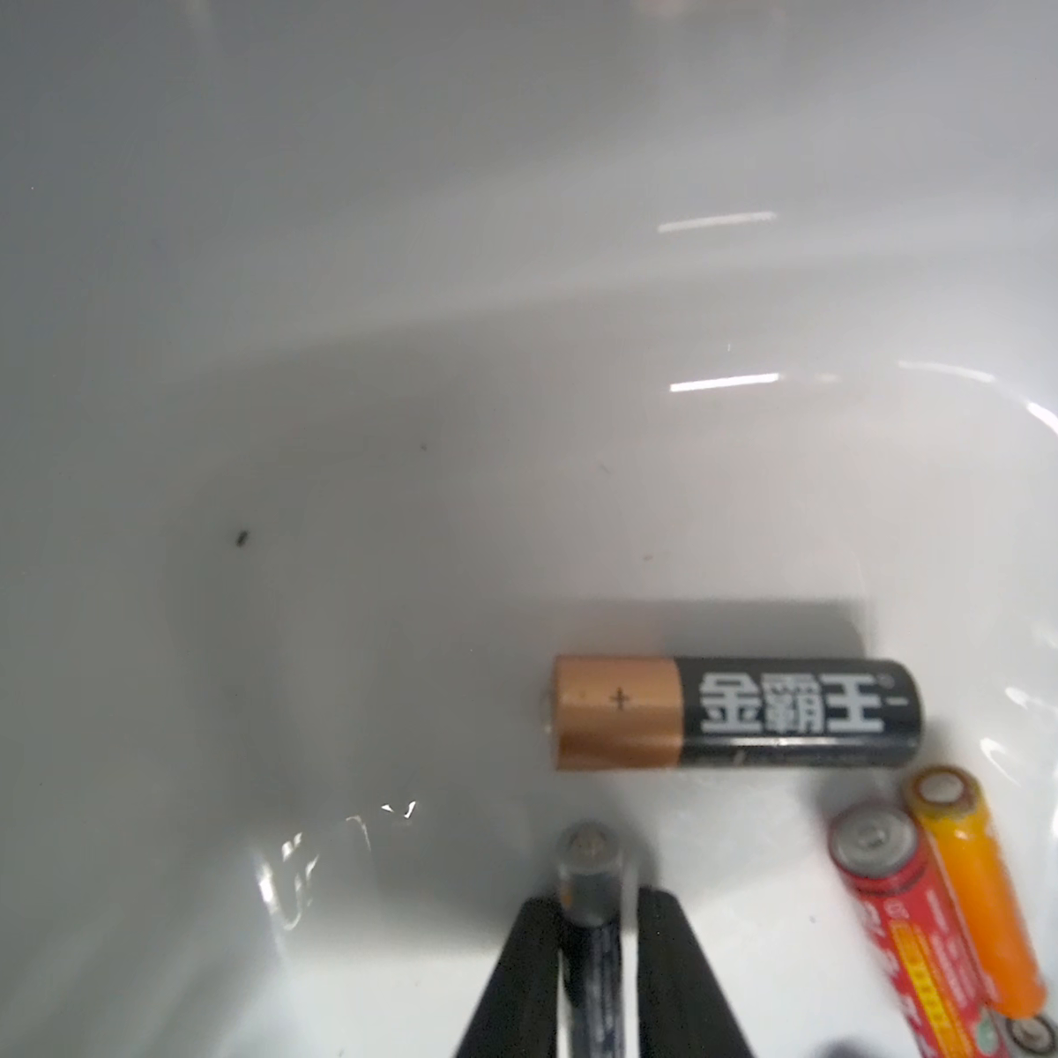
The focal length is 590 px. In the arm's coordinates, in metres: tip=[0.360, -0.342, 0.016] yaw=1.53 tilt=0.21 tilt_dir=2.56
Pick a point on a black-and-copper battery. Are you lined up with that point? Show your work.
Black-and-copper battery: at (637, 711)
Where the gripper would land: (600, 900)
Error right in the image ≈ 0.003 m
Error up in the image ≈ 0.037 m
Image right, in the arm's axes = (cos(yaw), sin(yaw)) = (cos(1.53), sin(1.53)) = (0.041, 0.999)
Image up, in the arm's axes = (-sin(yaw), cos(yaw)) = (-0.999, 0.041)
Move = error right * image right + error up * image up = 0.003 * (0.041, 0.999) + 0.037 * (-0.999, 0.041) = (-0.037, 0.005) m
New position = tip + move = (0.360, -0.342) + (-0.037, 0.005) = (0.323, -0.337) m
Length of the move = sqrt((-0.037)^2 + 0.005^2) = 0.037 m
Lined up (within 0.02 m)? 0.037 >= 0.02, so no
